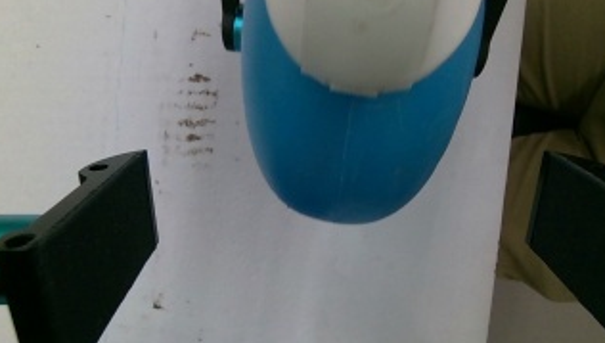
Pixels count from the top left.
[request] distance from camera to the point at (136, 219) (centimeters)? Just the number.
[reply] 9.5
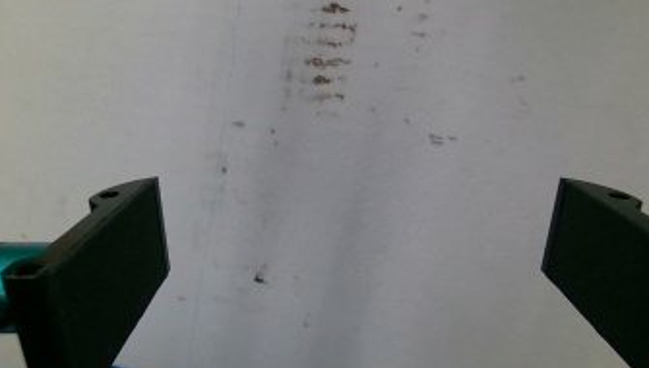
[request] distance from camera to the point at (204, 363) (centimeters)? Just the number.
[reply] 28.5
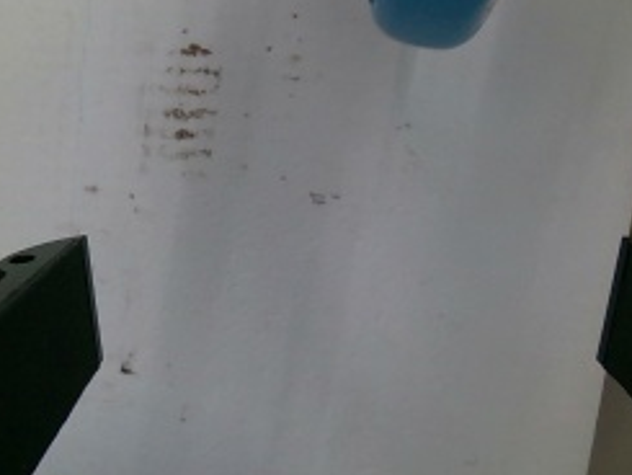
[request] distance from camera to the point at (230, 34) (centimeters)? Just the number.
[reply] 30.1
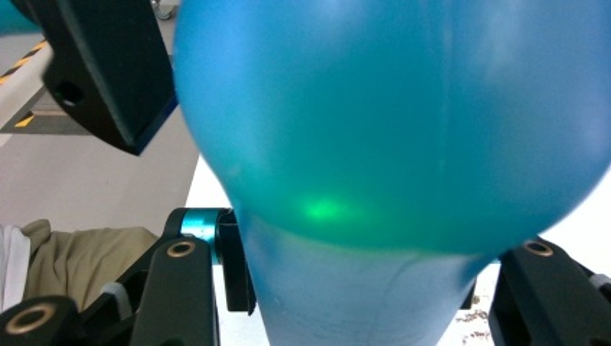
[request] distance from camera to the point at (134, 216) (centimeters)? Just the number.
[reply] 116.2
